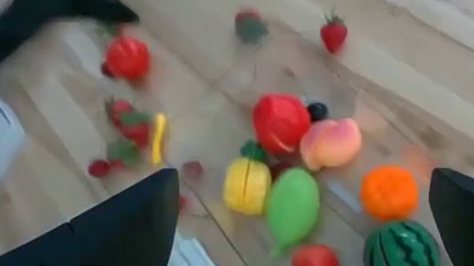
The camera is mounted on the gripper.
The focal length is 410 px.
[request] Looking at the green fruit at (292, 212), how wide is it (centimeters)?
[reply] The green fruit at (292, 212): about 4.7 cm.
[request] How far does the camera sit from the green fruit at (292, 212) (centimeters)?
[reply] It's about 37.4 cm away.
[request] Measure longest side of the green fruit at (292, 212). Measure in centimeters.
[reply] I'd say 7.0 cm.
